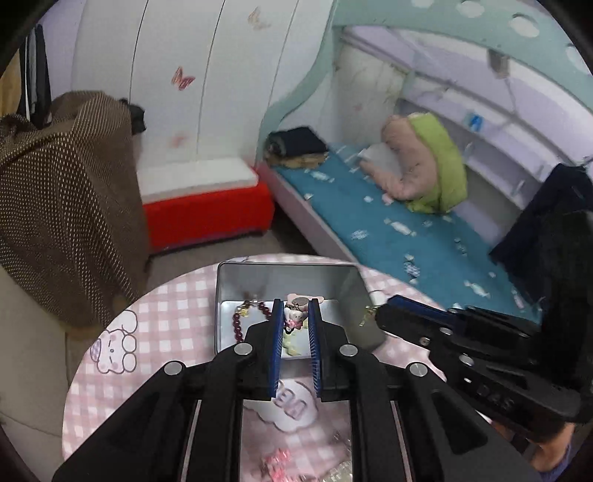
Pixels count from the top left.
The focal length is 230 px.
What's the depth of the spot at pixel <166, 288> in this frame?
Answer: 24.2 cm
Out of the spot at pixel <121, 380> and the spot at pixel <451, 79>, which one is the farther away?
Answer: The spot at pixel <451, 79>
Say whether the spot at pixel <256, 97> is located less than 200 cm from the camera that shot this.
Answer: Yes
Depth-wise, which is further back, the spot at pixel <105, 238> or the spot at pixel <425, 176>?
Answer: The spot at pixel <425, 176>
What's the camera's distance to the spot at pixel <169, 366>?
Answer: 6.5 cm
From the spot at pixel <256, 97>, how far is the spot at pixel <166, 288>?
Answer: 126.6 cm
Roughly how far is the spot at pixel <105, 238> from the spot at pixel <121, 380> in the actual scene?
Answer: 45.6 cm
